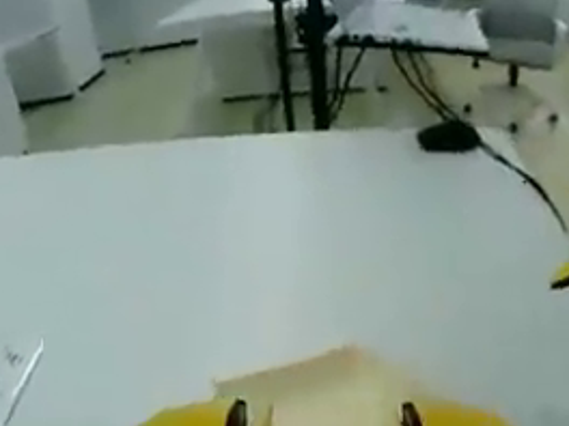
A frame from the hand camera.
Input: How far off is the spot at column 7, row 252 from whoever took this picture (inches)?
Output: 22.6 in.
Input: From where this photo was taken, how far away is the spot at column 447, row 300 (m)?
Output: I'd estimate 0.417 m.
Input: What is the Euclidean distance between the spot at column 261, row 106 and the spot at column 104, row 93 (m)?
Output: I get 1.705 m.
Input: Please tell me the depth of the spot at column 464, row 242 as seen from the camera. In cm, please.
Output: 48.2 cm from the camera.
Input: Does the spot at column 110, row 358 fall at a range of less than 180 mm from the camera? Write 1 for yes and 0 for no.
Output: 0
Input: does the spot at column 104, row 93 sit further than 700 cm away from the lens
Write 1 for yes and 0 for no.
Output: 0
